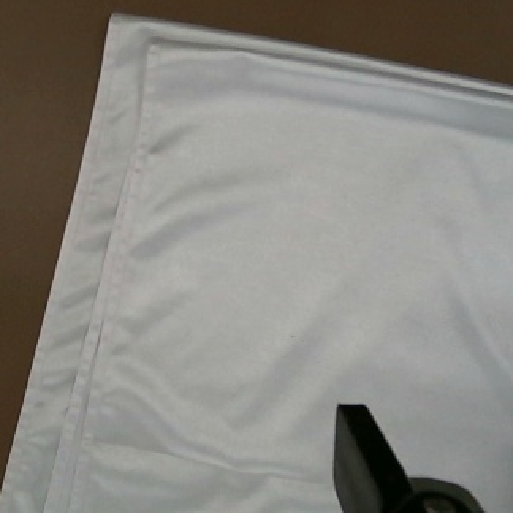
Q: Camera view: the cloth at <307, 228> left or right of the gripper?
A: Right
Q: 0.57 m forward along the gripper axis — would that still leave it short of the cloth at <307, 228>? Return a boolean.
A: False
